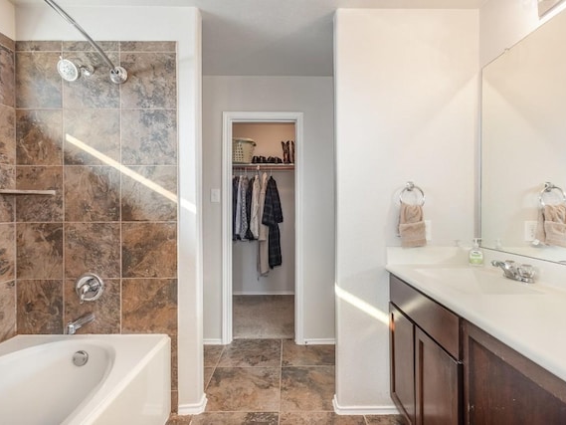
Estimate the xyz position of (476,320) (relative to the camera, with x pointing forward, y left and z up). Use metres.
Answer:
(0.89, -0.60, -0.34)

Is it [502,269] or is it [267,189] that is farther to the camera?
[267,189]

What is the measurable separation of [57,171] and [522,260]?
99.9 inches

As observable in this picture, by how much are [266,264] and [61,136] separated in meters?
2.64

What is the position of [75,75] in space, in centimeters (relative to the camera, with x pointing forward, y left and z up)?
(162, 114, 75)

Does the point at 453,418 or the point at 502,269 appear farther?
the point at 502,269

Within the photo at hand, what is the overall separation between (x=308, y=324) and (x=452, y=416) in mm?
1554

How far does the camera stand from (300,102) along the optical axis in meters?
2.54

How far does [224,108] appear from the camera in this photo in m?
2.54

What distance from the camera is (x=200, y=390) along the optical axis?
68.3 inches

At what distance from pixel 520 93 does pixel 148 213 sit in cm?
208

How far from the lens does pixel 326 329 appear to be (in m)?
2.52

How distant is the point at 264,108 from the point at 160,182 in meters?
1.24

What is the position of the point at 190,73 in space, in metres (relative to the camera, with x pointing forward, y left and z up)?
(1.70, 0.53, 0.81)

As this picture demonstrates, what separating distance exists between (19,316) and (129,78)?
1.52m

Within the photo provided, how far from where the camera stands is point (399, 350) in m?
1.54

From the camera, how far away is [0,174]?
5.34ft

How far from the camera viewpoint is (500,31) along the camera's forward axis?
153 cm

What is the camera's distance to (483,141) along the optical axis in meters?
1.65

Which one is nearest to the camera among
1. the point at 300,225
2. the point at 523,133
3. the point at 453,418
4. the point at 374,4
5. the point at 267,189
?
the point at 453,418

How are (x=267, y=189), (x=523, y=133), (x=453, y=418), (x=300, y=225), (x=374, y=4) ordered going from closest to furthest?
(x=453, y=418) → (x=523, y=133) → (x=374, y=4) → (x=300, y=225) → (x=267, y=189)

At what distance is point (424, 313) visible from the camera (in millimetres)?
1245

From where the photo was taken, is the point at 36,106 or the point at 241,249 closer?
the point at 36,106
